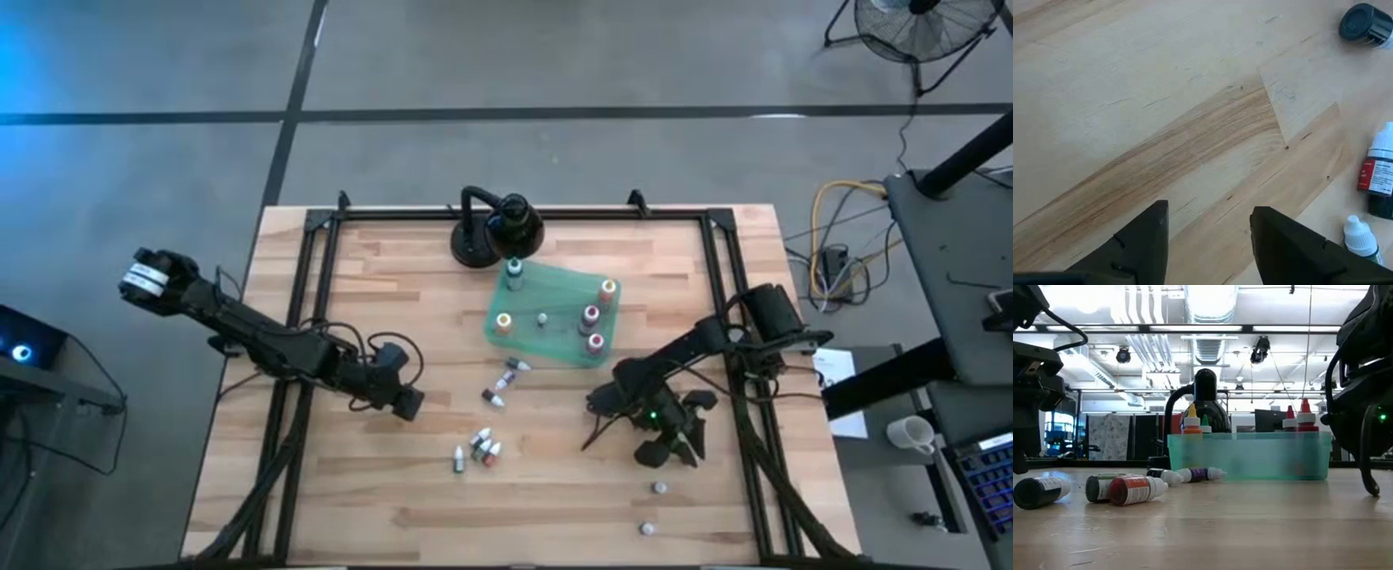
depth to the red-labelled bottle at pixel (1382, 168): 179mm.
